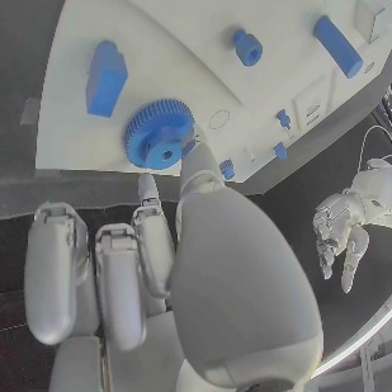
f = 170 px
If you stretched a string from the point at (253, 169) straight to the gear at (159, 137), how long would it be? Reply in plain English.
They're about 11.4 inches apart.

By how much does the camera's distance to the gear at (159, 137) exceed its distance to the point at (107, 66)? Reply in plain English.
Looks like 2.4 inches.

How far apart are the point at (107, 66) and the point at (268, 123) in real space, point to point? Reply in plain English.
Roughly 8.3 inches.

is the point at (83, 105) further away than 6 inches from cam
No.

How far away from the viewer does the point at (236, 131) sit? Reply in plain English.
Looks like 7.8 inches.

